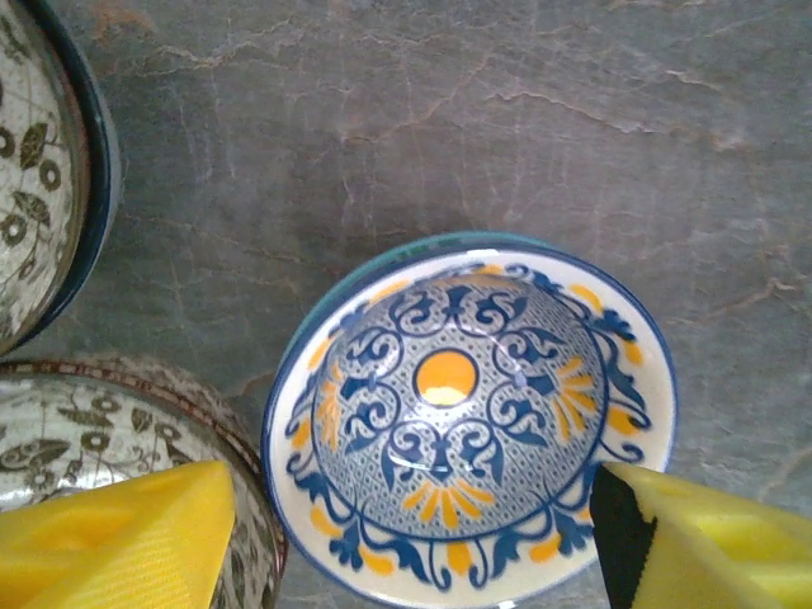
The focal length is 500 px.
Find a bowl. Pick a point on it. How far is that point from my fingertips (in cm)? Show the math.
Where the fingertips would meet: pixel (406, 490), depth ≈ 9.4 cm
Bowl: pixel (454, 392), depth ≈ 18.5 cm
Ahead = object depth - fingertip depth = 18.5 - 9.4 = 9.1 cm
Right of the fingertips ≈ 1.9 cm
Down from the fingertips ≈ -0.2 cm
Distance = sqrt(ahead^2 + right^2 + down^2) = sqrt(9.1^2 + 1.9^2 + (-0.2)^2) = 9.3 cm
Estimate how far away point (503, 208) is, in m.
0.192
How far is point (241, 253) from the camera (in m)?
0.184
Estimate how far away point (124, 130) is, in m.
0.168
